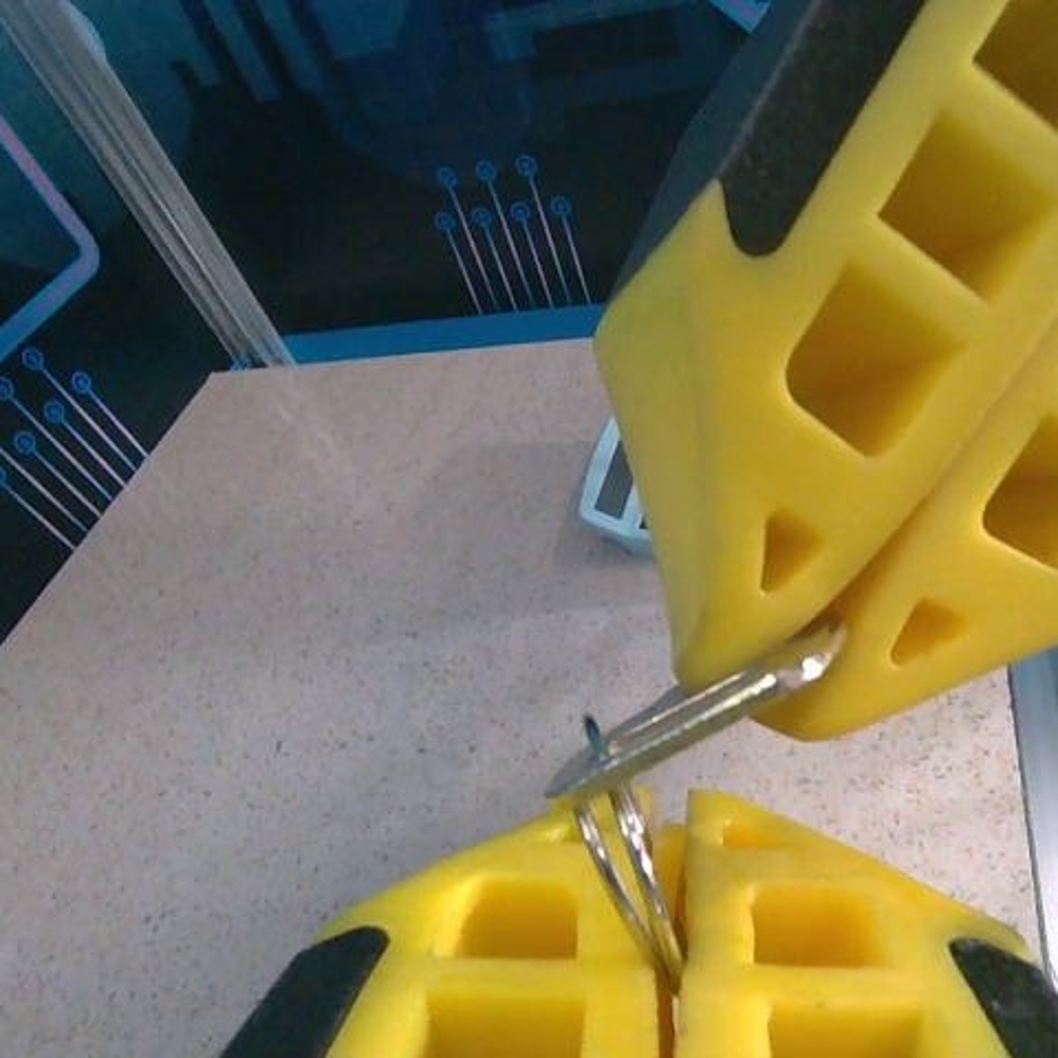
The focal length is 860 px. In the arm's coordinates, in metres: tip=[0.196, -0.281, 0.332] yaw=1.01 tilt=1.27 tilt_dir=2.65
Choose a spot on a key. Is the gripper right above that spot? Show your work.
Key: at (675, 721)
Where the gripper would land: (664, 843)
Offset right in the picture ≈ 0.007 m
Offset up in the picture ≈ -0.004 m
Picture right, in the arm's axes = (cos(yaw), sin(yaw)) = (cos(1.01), sin(1.01)) = (0.532, 0.847)
Picture up, in the arm's axes = (-sin(yaw), cos(yaw)) = (-0.847, 0.532)
Move = offset right × picture right + offset up × picture up = 0.007 × (0.532, 0.847) + (-0.004) × (-0.847, 0.532) = (0.007, 0.004) m
Target = tip + move = (0.196, -0.281) + (0.007, 0.004) = (0.203, -0.277) m
Distance to move = √(0.007² + 0.004²) = 0.008 m
Lined up (within 0.02 m)? 0.008 < 0.02, so yes
